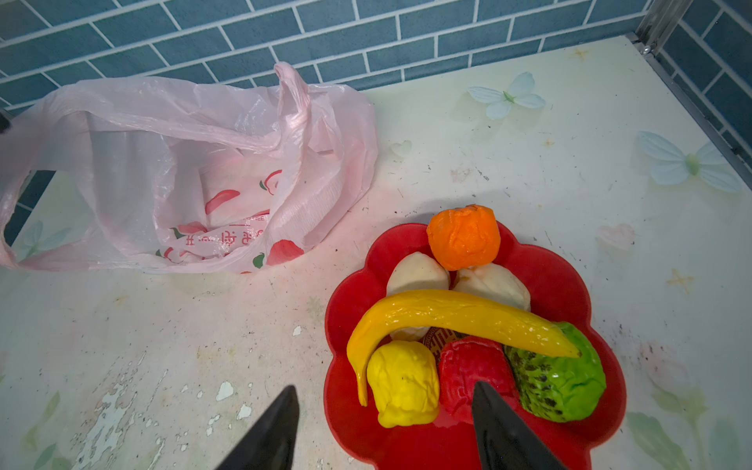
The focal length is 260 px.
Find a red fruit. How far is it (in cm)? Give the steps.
Location: (474, 359)
Endpoints: (440, 390), (508, 365)
Span in pixels = sqrt((508 - 440)^2 + (390 - 365)^2) = 72 px
Actual span ≈ 6.1 cm
Depth = focal length * actual span / span in pixels = 260 * 6.1 / 72 = 22.0 cm
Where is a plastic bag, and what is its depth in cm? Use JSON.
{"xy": [217, 177], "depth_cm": 46.3}
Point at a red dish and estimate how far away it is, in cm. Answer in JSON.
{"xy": [427, 446], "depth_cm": 24.0}
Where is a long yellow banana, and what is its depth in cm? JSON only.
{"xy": [460, 312], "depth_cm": 20.7}
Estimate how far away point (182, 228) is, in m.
0.38
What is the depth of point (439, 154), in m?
0.40
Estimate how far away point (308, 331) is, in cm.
32.2
